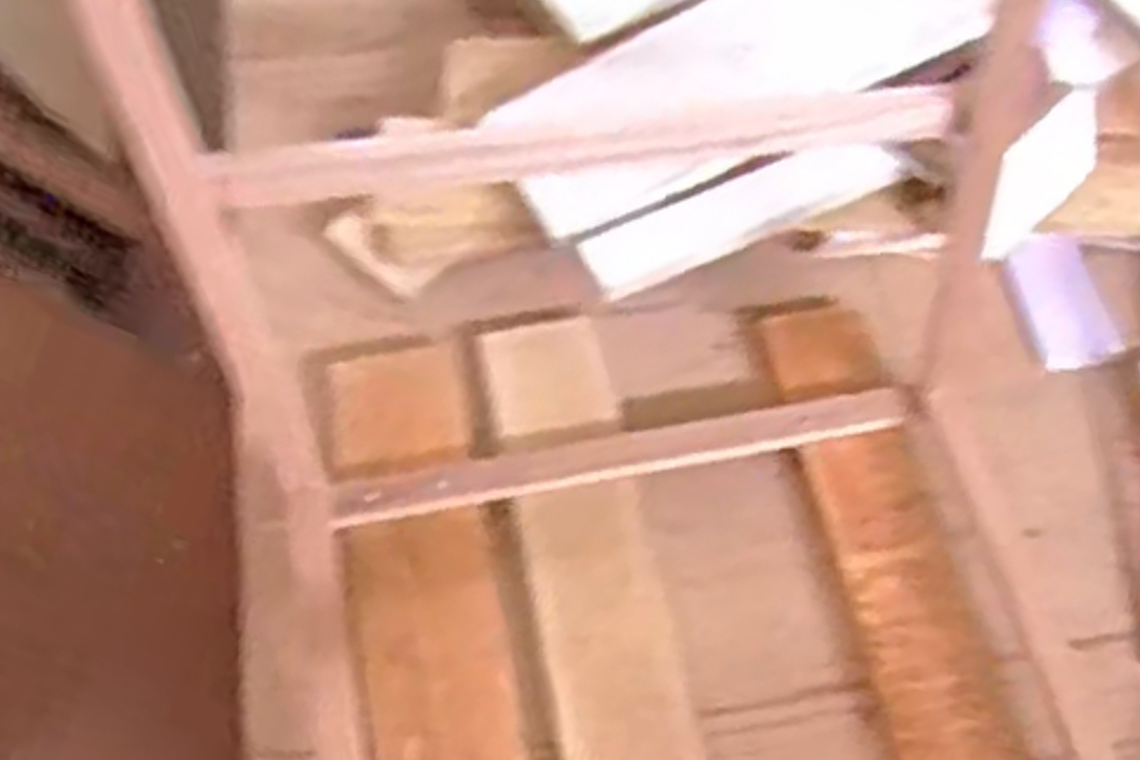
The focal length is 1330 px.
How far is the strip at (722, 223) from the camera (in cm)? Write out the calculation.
Edges: (589, 274), (893, 150)
True size ≈ 20.3 cm
Size in pixels = √((893 − 589)² + (274 − 150)²) = 328 px
Depth = focal length × true size / size in pixels = 1330 × 20.3 / 328 = 82.3 cm
